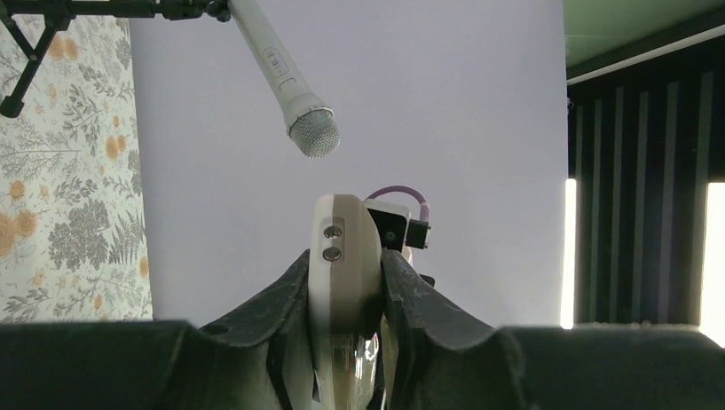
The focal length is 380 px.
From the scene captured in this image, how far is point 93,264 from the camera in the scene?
1.826 ft

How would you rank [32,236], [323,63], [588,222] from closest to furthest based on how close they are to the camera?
1. [32,236]
2. [323,63]
3. [588,222]

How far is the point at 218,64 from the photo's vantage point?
2.563 ft

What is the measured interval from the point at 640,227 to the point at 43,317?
8.107 ft

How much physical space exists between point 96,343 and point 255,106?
0.82m

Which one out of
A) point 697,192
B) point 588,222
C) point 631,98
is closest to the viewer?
point 697,192

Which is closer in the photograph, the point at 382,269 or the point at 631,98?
the point at 382,269

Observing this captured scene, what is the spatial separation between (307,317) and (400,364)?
1.09 inches

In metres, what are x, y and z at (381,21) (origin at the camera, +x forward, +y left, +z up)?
(0.821, -0.040, 0.394)

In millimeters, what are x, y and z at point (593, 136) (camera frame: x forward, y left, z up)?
(2352, -1424, 424)

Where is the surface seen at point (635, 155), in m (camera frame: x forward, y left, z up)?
(2.076, -1.492, 0.268)

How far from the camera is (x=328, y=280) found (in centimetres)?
10.3

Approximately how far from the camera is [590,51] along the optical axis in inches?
76.20

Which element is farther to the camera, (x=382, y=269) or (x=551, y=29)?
(x=551, y=29)

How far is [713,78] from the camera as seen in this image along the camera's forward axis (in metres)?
1.68

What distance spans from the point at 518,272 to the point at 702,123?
152.7 cm

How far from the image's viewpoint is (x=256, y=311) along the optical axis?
84mm

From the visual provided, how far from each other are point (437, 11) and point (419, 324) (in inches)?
35.05

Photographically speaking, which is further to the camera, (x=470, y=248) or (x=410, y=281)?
(x=470, y=248)

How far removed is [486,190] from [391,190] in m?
0.23

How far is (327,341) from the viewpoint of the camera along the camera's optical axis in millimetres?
105

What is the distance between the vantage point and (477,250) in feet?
2.90

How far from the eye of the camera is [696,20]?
1546 millimetres
